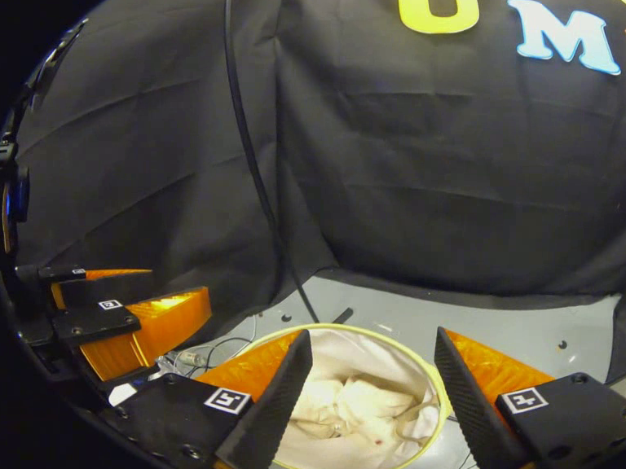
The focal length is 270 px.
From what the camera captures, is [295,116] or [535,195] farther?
[295,116]

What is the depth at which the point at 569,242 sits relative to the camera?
1.829 ft

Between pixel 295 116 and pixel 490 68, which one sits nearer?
pixel 490 68

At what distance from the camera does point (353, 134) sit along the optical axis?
0.819 metres

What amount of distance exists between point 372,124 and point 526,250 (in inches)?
28.71

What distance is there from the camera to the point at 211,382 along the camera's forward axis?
8.2cm

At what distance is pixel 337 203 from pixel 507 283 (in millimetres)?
762

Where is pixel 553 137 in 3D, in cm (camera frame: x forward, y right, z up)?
(46.1, 66.9, 32.5)

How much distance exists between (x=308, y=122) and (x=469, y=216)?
2.257 feet

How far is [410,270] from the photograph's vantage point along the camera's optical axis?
98.4 centimetres

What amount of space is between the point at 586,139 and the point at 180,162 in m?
1.223

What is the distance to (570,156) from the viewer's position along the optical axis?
1.476 feet

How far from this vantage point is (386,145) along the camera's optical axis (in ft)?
2.552

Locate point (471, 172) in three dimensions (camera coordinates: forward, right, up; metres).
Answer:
(0.669, 0.476, 0.219)

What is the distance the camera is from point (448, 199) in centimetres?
75.7

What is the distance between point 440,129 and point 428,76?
0.201m

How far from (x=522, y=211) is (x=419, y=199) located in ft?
1.174

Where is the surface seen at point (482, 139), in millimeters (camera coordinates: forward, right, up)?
(601, 482, 322)

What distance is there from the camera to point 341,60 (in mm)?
698

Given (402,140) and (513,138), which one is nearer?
(513,138)

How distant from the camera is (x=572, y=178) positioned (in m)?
0.472
